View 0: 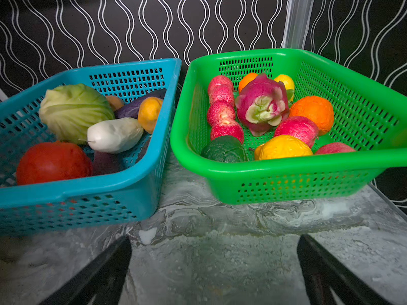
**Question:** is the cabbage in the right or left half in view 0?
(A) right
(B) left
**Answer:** B

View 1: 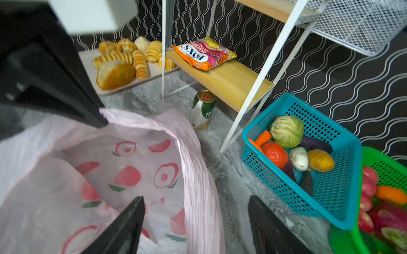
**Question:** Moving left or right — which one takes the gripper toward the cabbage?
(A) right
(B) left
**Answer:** A

